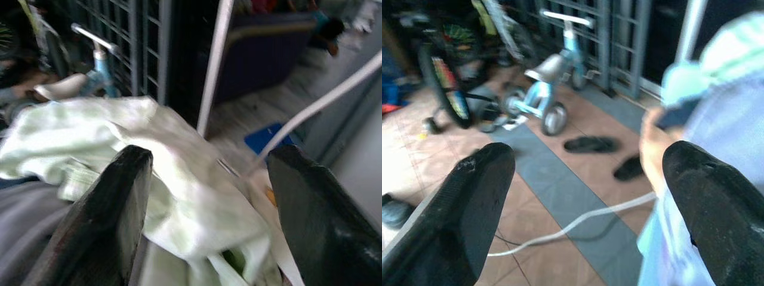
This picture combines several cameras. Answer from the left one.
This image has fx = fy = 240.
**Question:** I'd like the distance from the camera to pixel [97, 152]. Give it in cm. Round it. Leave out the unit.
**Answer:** 20

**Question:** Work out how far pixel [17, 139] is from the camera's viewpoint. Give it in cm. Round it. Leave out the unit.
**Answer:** 21

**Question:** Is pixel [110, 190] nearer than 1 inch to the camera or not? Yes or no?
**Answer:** no

